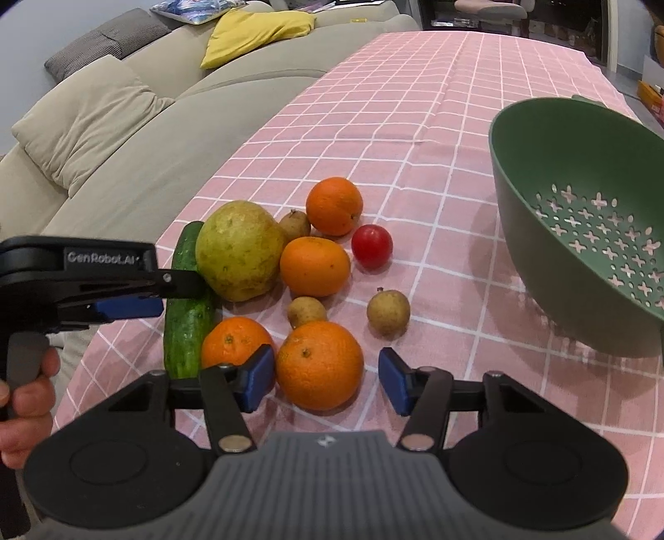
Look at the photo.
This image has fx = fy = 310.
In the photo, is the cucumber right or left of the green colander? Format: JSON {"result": "left"}
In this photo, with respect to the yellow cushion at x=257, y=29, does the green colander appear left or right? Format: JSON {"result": "right"}
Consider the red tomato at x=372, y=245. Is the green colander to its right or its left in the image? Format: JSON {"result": "right"}
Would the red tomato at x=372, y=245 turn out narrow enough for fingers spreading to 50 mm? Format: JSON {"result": true}
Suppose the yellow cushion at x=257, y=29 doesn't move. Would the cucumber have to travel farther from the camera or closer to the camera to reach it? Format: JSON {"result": "farther"}
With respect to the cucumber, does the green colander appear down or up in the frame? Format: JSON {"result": "up"}
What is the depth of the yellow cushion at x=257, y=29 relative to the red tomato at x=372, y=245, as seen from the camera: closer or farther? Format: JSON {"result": "farther"}
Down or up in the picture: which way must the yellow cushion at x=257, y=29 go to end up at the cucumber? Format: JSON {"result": "down"}
